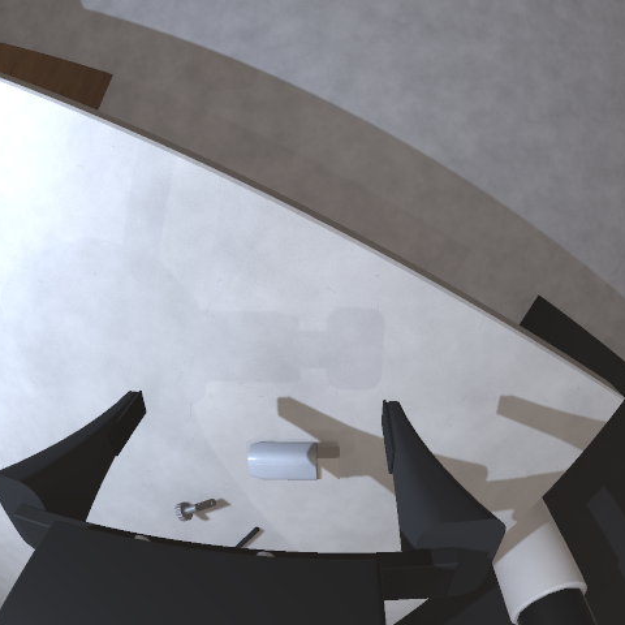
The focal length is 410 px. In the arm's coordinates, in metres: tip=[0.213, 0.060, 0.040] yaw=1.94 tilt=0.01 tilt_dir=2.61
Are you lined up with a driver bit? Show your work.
Driver bit: at (248, 537)
Spot straight below the gripper: (273, 352)
Offset right in the picture ≈ -0.032 m
Offset up in the picture ≈ -0.160 m
Picture right, in the arm's axes = (cos(yaw), sin(yaw)) = (cos(1.94), sin(1.94)) = (-0.361, 0.933)
Picture up, in the arm's axes = (-sin(yaw), cos(yaw)) = (-0.933, -0.361)
Move = offset right · picture right + offset up · picture up = -0.032 · (-0.361, 0.933) + (-0.160) · (-0.933, -0.361) = (0.161, 0.028) m
Goal = tip + move = (0.213, 0.060) + (0.161, 0.028) = (0.374, 0.088) m
Distance to move = √(0.161² + 0.028²) = 0.163 m
Lined up (within 0.02 m)? 0.163 ≥ 0.02, so no
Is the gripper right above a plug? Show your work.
Plug: at (293, 461)
Spot straight below the gripper: (273, 352)
Offset right in the picture ≈ 0.011 m
Offset up in the picture ≈ -0.064 m
Picture right, in the arm's axes = (cos(yaw), sin(yaw)) = (cos(1.94), sin(1.94)) = (-0.361, 0.933)
Picture up, in the arm's axes = (-sin(yaw), cos(yaw)) = (-0.933, -0.361)
Move = offset right · picture right + offset up · picture up = 0.011 · (-0.361, 0.933) + (-0.064) · (-0.933, -0.361) = (0.056, 0.033) m
Goal = tip + move = (0.213, 0.060) + (0.056, 0.033) = (0.269, 0.093) m
Distance to move = √(0.056² + 0.033²) = 0.065 m
Lined up (within 0.02 m)? 0.065 ≥ 0.02, so no
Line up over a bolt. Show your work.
Bolt: at (188, 509)
Spot straight below the gripper: (273, 352)
Offset right in the picture ≈ -0.072 m
Offset up in the picture ≈ -0.128 m
Picture right, in the arm's axes = (cos(yaw), sin(yaw)) = (cos(1.94), sin(1.94)) = (-0.361, 0.933)
Picture up, in the arm's axes = (-sin(yaw), cos(yaw)) = (-0.933, -0.361)
Move = offset right · picture right + offset up · picture up = -0.072 · (-0.361, 0.933) + (-0.128) · (-0.933, -0.361) = (0.145, -0.021) m
Goal = tip + move = (0.213, 0.060) + (0.145, -0.021) = (0.358, 0.039) m
Distance to move = √(0.145² + (-0.021)²) = 0.147 m
Already lined up (within 0.02 m)? 0.147 ≥ 0.02, so no
